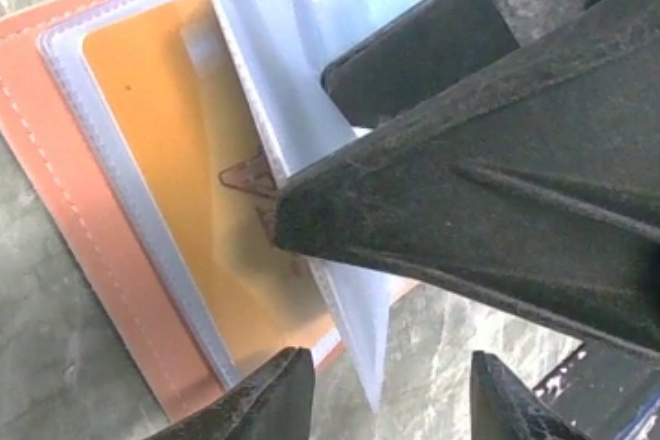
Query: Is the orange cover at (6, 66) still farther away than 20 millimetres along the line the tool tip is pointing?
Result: yes
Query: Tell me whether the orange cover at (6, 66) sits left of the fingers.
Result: yes
